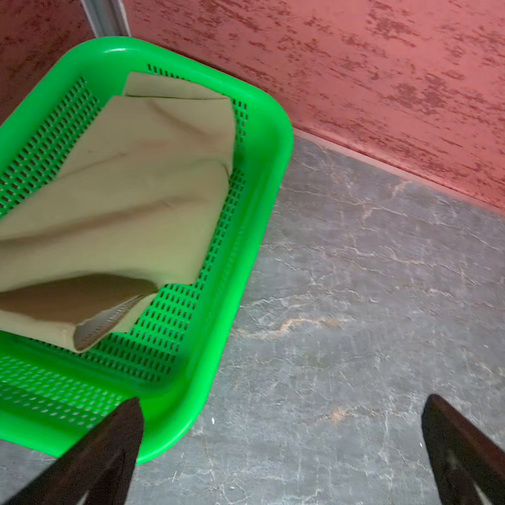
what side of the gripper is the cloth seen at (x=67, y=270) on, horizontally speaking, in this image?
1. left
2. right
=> 1. left
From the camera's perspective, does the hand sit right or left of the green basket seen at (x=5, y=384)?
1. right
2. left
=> 1. right
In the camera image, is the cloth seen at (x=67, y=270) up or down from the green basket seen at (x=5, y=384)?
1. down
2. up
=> 2. up
